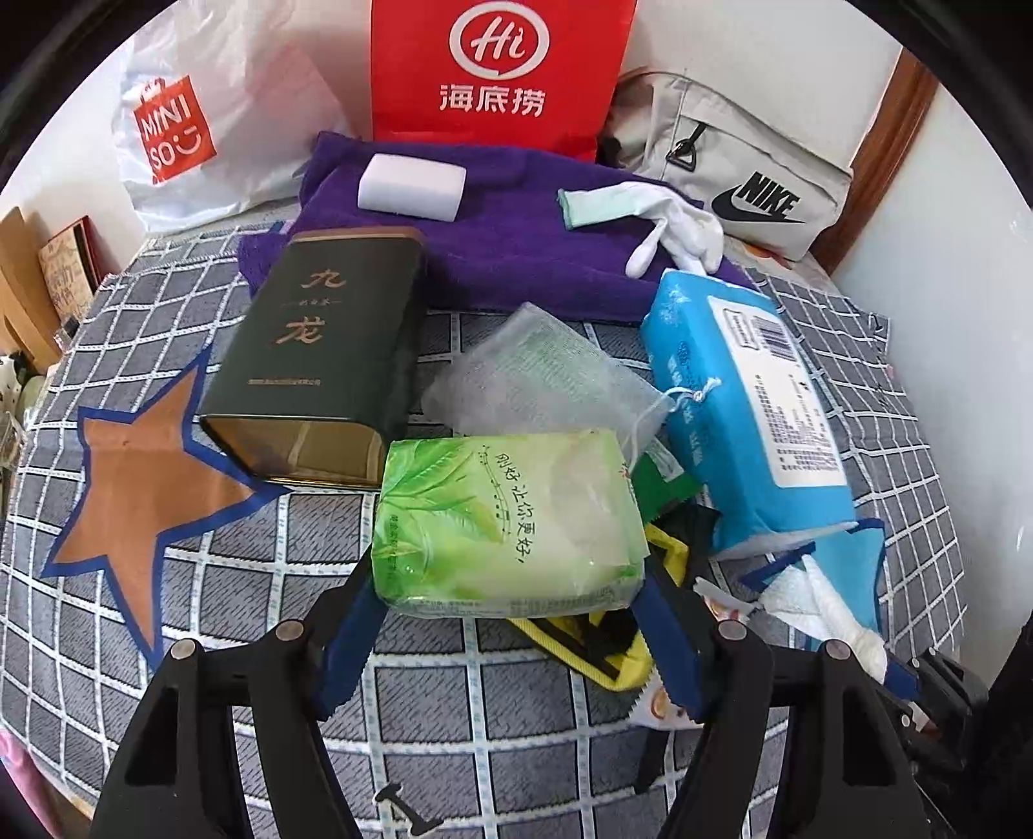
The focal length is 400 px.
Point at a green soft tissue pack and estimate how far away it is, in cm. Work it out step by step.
Position in the image: (521, 525)
Edges: (374, 534), (639, 519)
Size in pixels = √((639 − 374)² + (534 − 519)²) = 265 px
Real size ≈ 7.4 cm
Depth = focal length × real size / size in pixels = 400 × 7.4 / 265 = 11.2 cm
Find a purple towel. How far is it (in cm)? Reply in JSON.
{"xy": [478, 275], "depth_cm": 20.9}
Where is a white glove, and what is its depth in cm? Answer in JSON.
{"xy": [690, 231], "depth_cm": 25.1}
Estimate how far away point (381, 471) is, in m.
0.16
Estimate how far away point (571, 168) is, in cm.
31.5
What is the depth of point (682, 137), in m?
0.29
